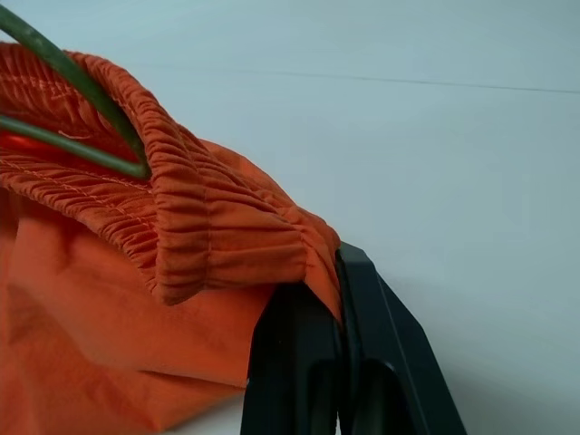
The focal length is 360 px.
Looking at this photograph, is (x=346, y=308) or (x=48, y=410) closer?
(x=346, y=308)

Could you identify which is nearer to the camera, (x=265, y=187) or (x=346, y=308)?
(x=346, y=308)

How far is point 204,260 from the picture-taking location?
61 millimetres

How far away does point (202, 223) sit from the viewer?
62 mm

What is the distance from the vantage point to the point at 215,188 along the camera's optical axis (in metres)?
0.068

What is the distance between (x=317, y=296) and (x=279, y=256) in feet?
0.033

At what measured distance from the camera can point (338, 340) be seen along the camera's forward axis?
0.062 meters

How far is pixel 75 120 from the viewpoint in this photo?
83mm

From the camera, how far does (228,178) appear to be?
73mm

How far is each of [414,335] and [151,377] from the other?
0.106 metres

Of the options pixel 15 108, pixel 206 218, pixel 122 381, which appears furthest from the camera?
pixel 122 381

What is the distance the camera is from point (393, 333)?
0.200 ft

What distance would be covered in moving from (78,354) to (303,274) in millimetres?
121

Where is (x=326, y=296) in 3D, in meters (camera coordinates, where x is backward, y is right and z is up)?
(-0.064, 0.007, -0.014)

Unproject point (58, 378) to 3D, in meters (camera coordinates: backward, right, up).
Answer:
(-0.140, -0.090, -0.064)

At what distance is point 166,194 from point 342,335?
3.9 centimetres

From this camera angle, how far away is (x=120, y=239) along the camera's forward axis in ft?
0.225

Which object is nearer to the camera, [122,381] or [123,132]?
[123,132]

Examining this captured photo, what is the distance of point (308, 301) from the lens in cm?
6.5

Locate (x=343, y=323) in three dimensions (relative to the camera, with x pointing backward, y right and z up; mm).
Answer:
(-63, 10, -19)

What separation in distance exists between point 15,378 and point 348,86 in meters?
0.284

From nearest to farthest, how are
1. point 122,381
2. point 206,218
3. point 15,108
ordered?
point 206,218
point 15,108
point 122,381

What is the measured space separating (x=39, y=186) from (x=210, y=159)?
0.134 ft
